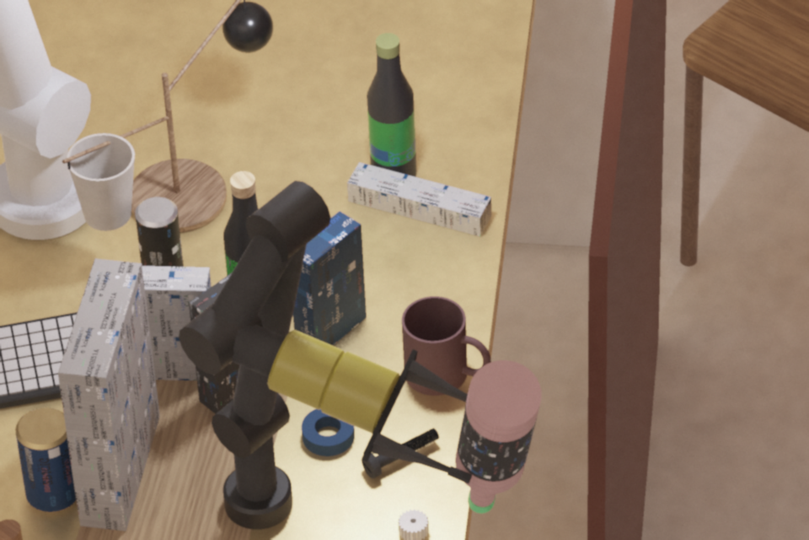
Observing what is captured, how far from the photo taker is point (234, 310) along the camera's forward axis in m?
4.026

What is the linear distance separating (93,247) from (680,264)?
146.9cm

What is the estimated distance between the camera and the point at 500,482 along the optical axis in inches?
157.69

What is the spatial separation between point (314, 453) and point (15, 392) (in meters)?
0.382

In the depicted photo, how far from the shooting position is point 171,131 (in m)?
4.737

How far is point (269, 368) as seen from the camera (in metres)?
4.028

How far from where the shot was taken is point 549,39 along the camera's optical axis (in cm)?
569.2

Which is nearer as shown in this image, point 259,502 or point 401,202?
point 259,502

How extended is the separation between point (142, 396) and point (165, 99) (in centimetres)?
43.8

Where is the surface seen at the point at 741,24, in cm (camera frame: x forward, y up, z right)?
(568.7, 37.3, 51.3)

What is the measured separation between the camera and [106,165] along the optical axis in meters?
4.661

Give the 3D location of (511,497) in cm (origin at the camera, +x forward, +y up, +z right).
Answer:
(564.9, -34.4, 16.2)

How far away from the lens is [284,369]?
4012mm

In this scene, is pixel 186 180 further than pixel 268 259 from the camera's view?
Yes

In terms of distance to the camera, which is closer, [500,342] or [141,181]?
[141,181]

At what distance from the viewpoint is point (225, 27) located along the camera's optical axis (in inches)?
187.42

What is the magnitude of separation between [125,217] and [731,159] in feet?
5.692

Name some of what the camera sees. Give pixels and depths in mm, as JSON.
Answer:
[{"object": "can", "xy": [158, 233], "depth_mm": 4619}, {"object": "bottle", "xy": [497, 429], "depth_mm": 3874}]
